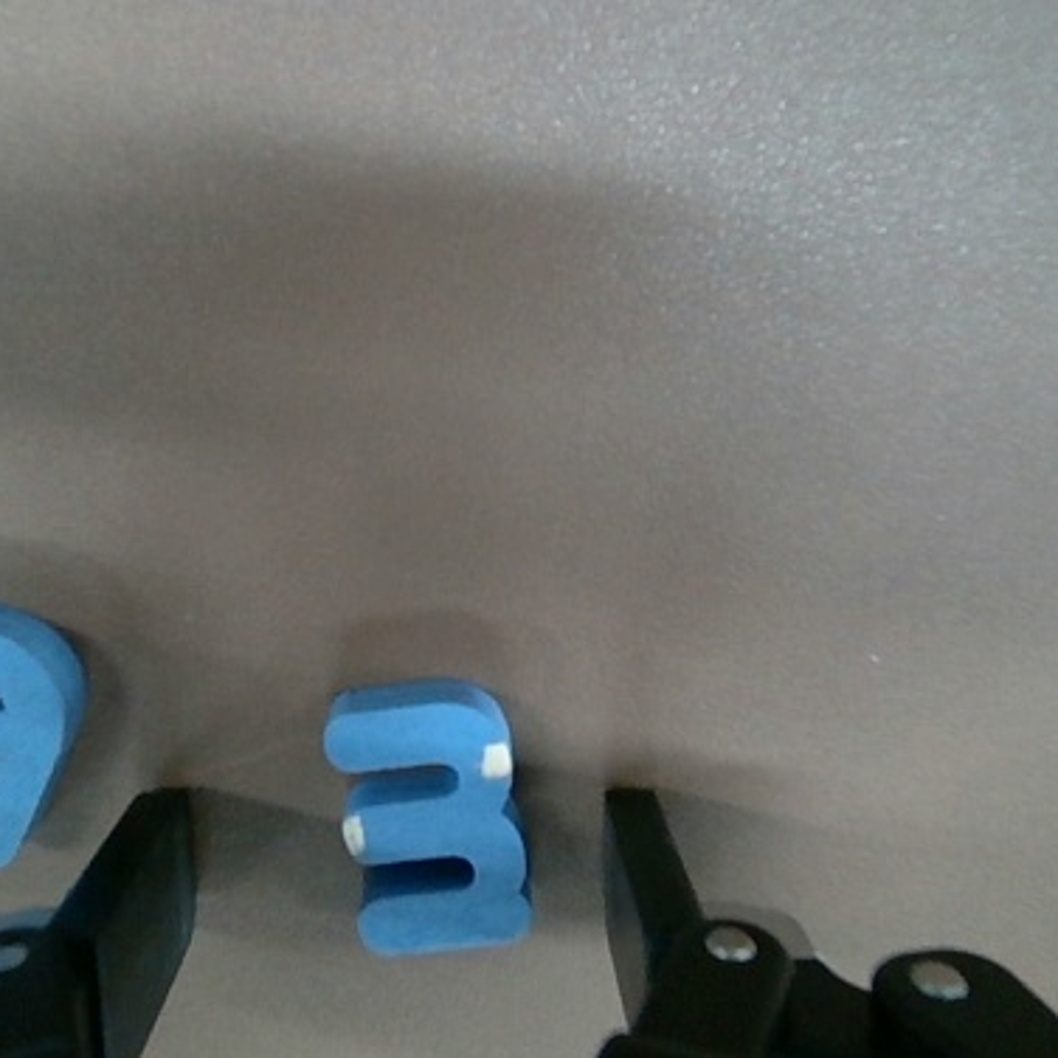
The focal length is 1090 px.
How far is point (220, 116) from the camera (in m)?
0.131
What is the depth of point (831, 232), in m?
0.132
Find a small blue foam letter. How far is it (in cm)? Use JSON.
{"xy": [431, 831], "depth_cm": 14.3}
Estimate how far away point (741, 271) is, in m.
0.133
